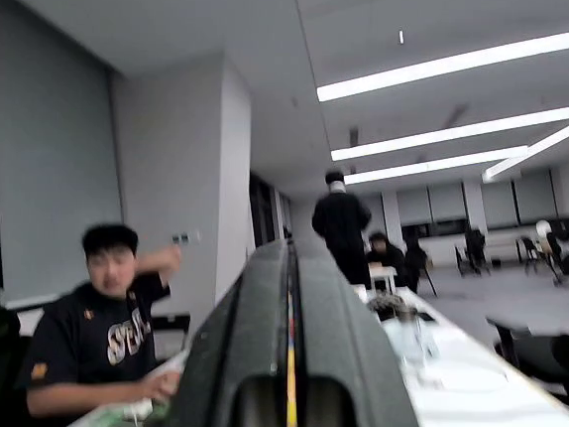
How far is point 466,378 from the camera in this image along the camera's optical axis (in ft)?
2.429

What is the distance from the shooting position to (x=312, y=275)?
0.073 metres

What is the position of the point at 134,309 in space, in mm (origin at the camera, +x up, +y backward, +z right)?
(-356, -1087, -559)

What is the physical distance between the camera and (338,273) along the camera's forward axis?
76 mm

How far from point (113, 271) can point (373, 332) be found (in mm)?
1079

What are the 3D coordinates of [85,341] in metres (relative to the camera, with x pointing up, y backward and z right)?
(-0.396, -0.900, -0.619)

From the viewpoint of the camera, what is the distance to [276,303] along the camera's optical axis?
6.6cm

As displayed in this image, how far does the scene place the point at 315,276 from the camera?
2.87 inches

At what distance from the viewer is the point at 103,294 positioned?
1010mm

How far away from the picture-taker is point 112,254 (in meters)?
0.969

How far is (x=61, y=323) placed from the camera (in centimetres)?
89.7

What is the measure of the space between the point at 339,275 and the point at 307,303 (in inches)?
0.55

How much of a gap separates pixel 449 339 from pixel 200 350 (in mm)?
1219

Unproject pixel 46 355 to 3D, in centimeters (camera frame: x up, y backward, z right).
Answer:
(-40.9, -82.5, -68.6)

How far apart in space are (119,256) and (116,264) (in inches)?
1.11

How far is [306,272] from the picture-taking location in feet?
0.244
